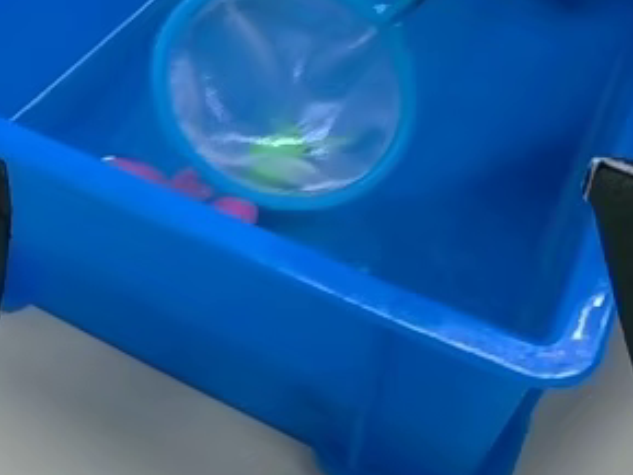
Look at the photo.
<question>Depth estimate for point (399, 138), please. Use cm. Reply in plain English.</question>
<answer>Roughly 24.6 cm from the viewpoint.</answer>
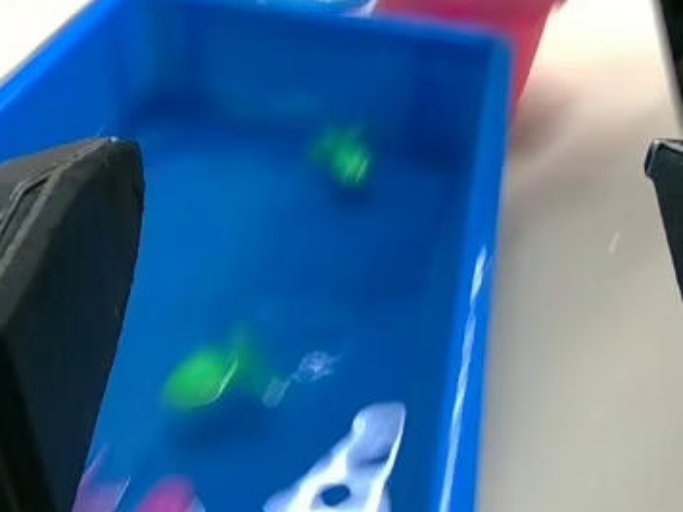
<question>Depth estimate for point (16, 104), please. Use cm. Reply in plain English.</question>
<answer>Roughly 26.9 cm from the viewpoint.</answer>
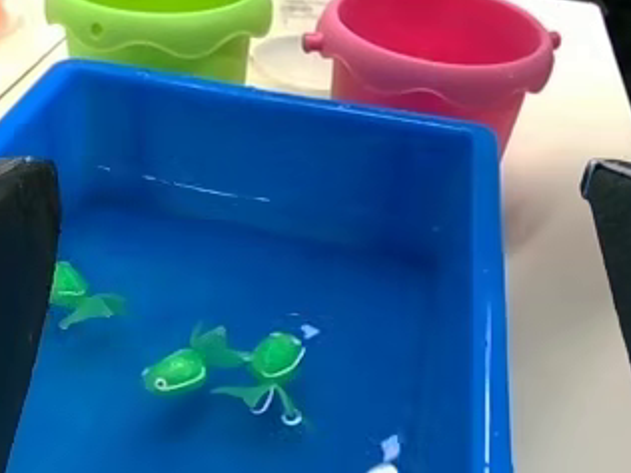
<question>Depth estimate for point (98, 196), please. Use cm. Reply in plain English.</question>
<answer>Roughly 35.2 cm from the viewpoint.</answer>
